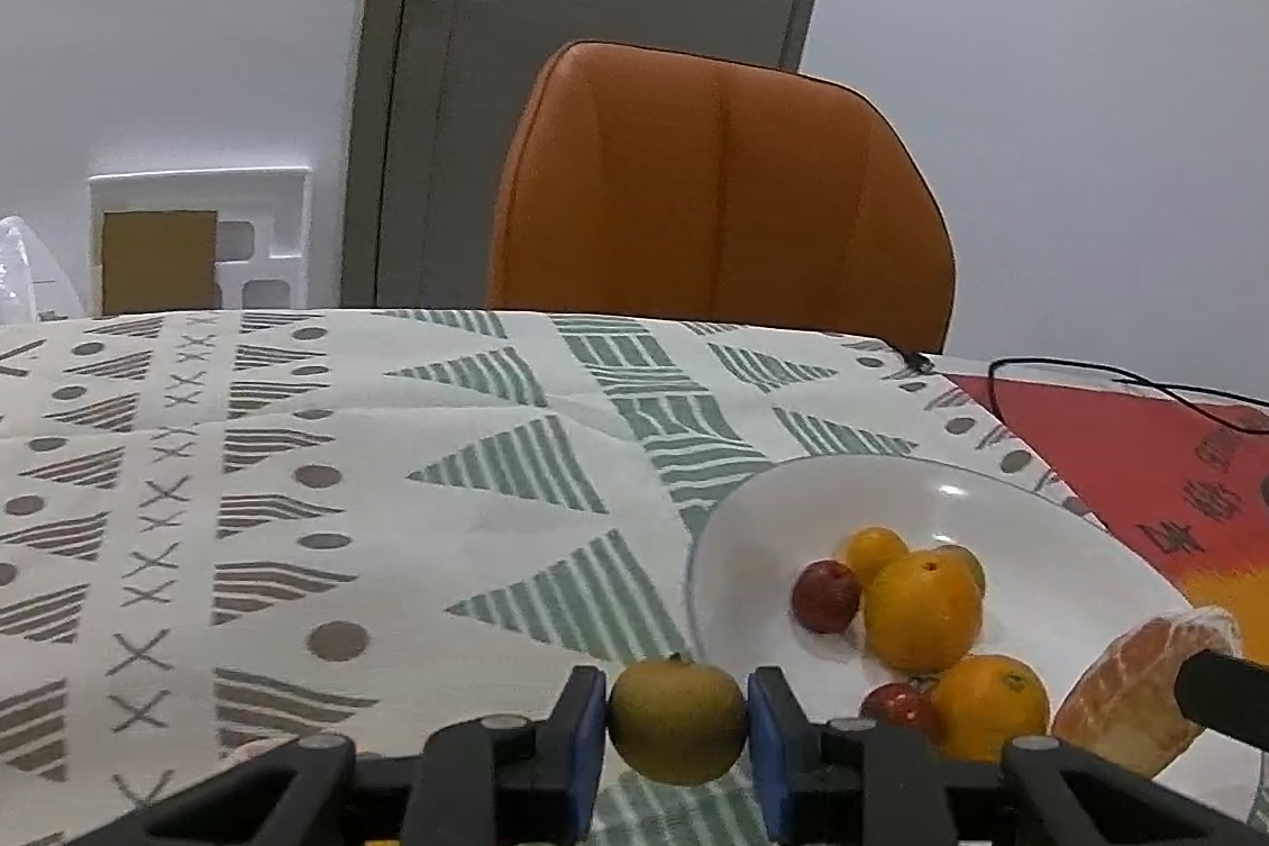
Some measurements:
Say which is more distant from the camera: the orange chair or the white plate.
the orange chair
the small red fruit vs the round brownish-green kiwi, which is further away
the small red fruit
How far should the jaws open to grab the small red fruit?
0.9 in
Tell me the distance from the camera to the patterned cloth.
10.3 in
